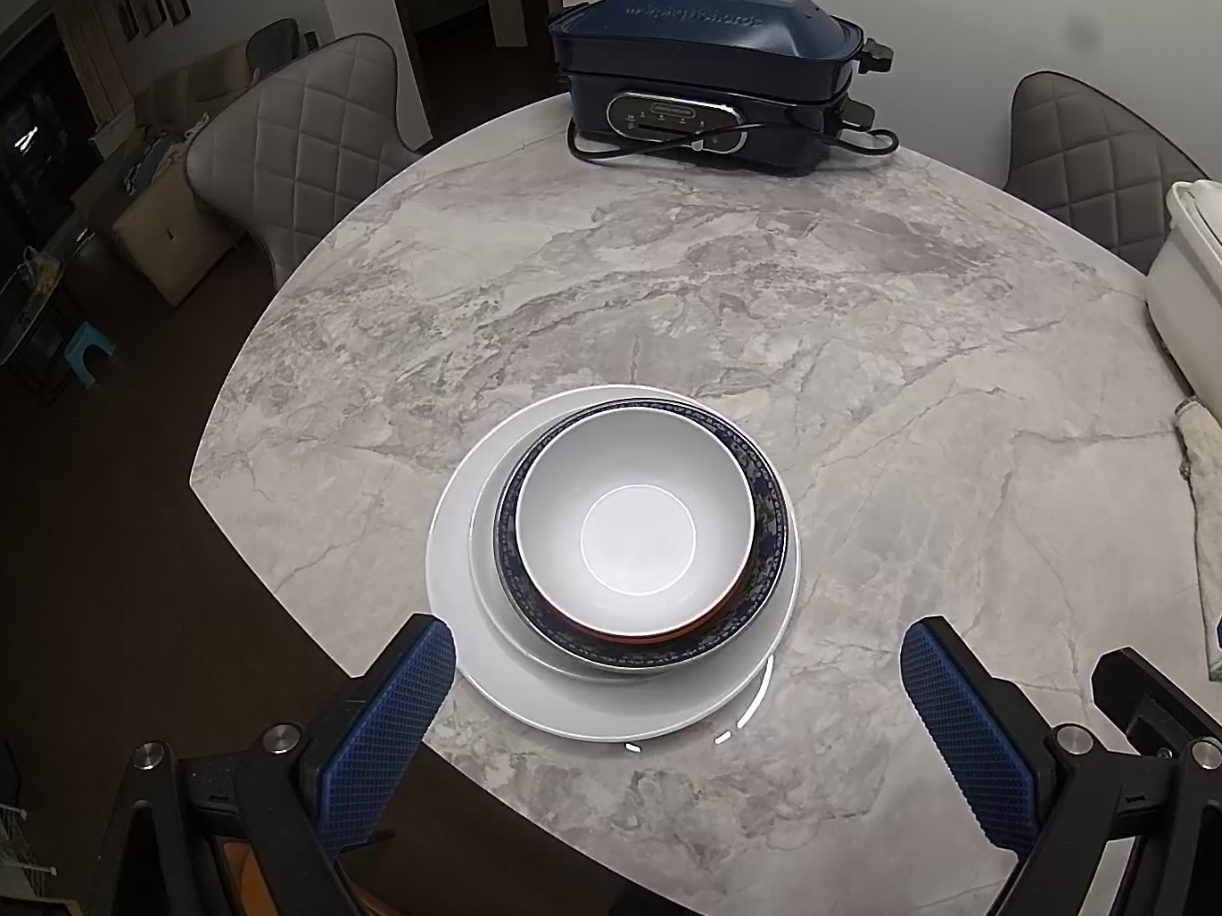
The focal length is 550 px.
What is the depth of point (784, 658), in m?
0.302
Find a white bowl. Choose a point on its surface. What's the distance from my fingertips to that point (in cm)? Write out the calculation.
Where the fingertips would meet: at (676, 609), depth ≈ 13.1 cm
White bowl: at (637, 507), depth ≈ 28.6 cm
Ahead = object depth − fingertip depth = 28.6 − 13.1 = 15.5 cm
Right of the fingertips ≈ -2.1 cm
Down from the fingertips ≈ -1.3 cm
Distance = √(ahead² + right² + down²) = √(15.5² + (-2.1)² + (-1.3)²) = 15.7 cm
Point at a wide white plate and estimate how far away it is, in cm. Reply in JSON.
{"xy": [562, 705], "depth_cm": 27.3}
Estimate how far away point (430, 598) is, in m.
0.292
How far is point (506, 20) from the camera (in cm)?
228.4
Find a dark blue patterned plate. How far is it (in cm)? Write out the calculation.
Pixel: (746, 600)
Edge pixels: (542, 435), (738, 630)
Apparent size = √((738 − 542)² + (630 − 435)²) = 276 px
Real size ≈ 13.3 cm
Distance from the camera = focal length × real size ÷ apparent size = 550 × 13.3 ÷ 276 = 26.5 cm
